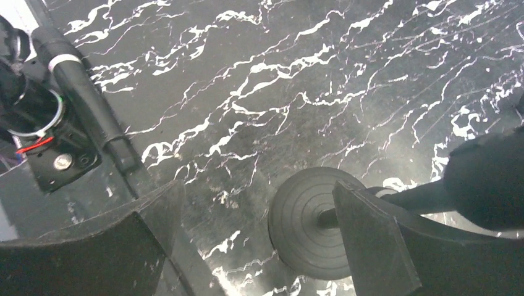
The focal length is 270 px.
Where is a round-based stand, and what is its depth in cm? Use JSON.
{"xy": [306, 237], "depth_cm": 27.3}
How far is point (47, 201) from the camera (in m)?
0.30
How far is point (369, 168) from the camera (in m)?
0.30
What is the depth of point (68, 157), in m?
0.31
